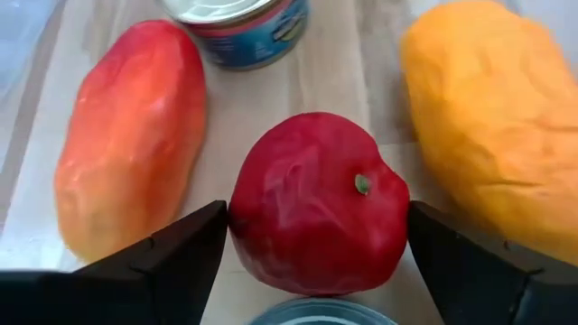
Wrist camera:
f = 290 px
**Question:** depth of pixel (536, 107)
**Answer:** 97 millimeters

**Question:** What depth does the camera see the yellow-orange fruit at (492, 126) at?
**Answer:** 99 millimeters

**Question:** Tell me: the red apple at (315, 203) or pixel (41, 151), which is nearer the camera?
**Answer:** The red apple at (315, 203)

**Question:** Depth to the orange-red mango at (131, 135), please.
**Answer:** 123 millimeters

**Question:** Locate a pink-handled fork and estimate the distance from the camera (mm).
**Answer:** I don't see the pink-handled fork anywhere in the frame.

